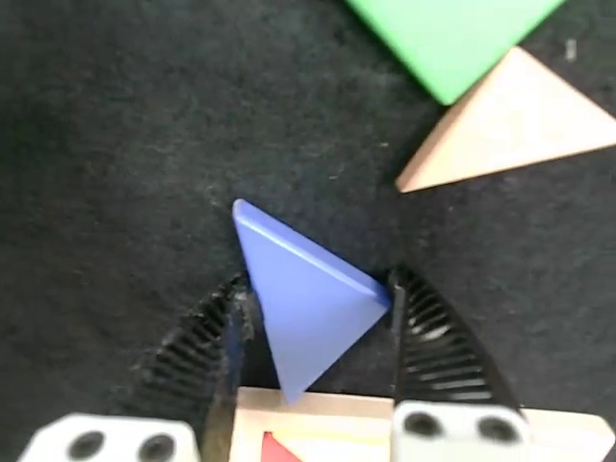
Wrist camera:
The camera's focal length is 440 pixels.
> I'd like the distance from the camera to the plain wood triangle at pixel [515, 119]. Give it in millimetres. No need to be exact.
roughly 98 mm
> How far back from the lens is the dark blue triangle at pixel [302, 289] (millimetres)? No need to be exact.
roughly 124 mm
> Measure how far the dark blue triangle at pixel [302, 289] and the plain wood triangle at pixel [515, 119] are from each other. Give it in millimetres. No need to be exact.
roughly 68 mm
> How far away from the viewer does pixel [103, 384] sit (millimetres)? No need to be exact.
roughly 151 mm
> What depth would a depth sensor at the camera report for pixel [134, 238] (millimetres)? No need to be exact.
roughly 123 mm
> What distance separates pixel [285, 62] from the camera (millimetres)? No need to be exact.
roughly 100 mm
